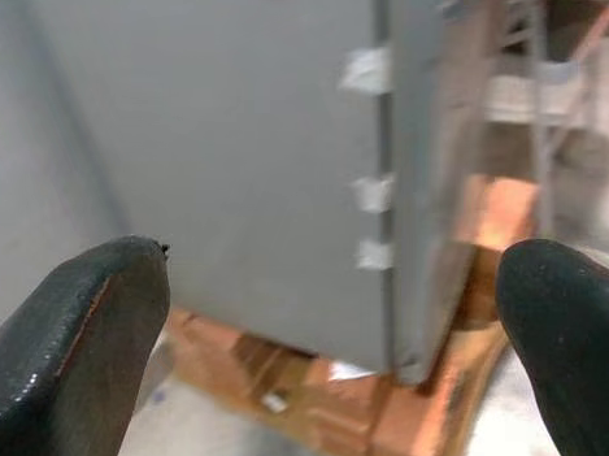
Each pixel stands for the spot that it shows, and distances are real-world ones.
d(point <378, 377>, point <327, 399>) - 8.9 cm
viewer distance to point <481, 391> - 92.2 cm
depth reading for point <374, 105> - 44.1 cm
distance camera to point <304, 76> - 45.2 cm
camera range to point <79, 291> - 7.0 cm
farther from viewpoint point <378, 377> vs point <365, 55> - Point <378, 377>
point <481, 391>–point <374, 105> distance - 66.8 cm
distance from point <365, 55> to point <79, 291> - 38.2 cm
